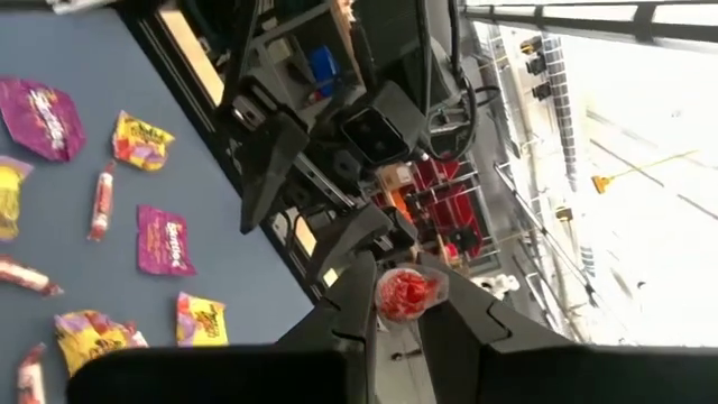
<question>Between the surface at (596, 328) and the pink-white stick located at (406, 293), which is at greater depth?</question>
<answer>The surface at (596, 328).</answer>
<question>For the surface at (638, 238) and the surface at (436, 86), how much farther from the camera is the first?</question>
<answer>344 cm.</answer>
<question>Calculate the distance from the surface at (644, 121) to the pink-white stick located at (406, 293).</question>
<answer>424 cm.</answer>
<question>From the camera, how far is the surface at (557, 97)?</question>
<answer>397 cm.</answer>
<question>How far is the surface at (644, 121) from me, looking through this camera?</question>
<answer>334 cm.</answer>
